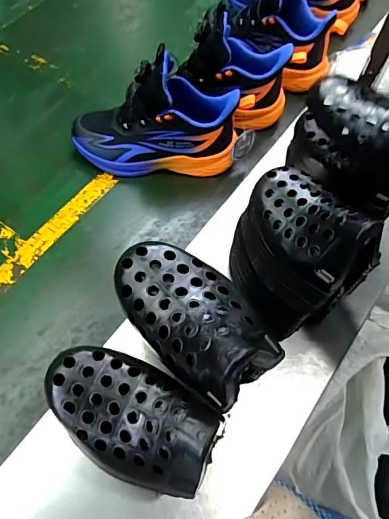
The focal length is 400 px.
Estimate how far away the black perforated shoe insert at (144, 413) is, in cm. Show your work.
Edges: (45, 377), (211, 460)
True size across the view ~ 14.2 cm
Size in the image = sqrt((211 - 45)**2 + (460 - 377)**2) = 186 px
Distance from the camera = focal length * true size / size in the image = 400 * 14.2 / 186 = 30.5 cm
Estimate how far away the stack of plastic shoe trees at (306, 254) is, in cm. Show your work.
Edges: (357, 210), (279, 340)
True size across the view ~ 16.3 cm
Size in the image = sqrt((357 - 279)**2 + (340 - 210)**2) = 152 px
Distance from the camera = focal length * true size / size in the image = 400 * 16.3 / 152 = 42.9 cm
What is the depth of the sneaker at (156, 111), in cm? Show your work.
Edges: (71, 136), (237, 136)
True size across the view ~ 23.7 cm
Size in the image = 237 - 71 = 166 px
Distance from the camera = focal length * true size / size in the image = 400 * 23.7 / 166 = 57.1 cm
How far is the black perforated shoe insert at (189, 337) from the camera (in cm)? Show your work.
Edges: (127, 248), (253, 381)
True size across the view ~ 13.8 cm
Size in the image = sqrt((253 - 127)**2 + (381 - 248)**2) = 183 px
Distance from the camera = focal length * true size / size in the image = 400 * 13.8 / 183 = 30.2 cm
